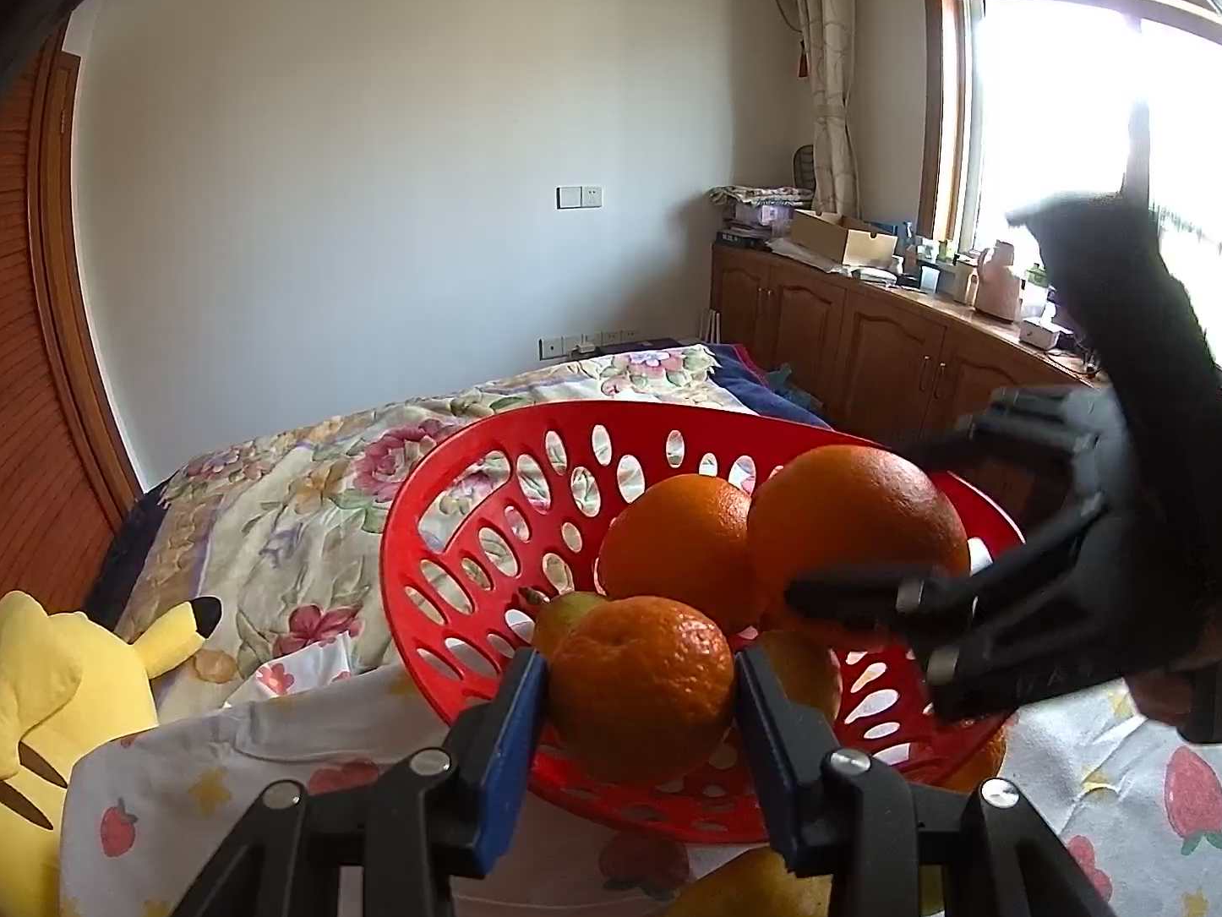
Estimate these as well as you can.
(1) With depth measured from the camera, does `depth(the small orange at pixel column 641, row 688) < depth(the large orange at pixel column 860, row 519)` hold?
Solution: yes
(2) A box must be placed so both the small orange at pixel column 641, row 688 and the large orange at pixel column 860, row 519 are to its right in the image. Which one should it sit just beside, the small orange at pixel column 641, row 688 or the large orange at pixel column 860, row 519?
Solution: the small orange
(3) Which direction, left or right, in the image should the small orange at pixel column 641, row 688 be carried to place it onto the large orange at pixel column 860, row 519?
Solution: right
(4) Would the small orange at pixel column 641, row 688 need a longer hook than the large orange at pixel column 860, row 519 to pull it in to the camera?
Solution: no
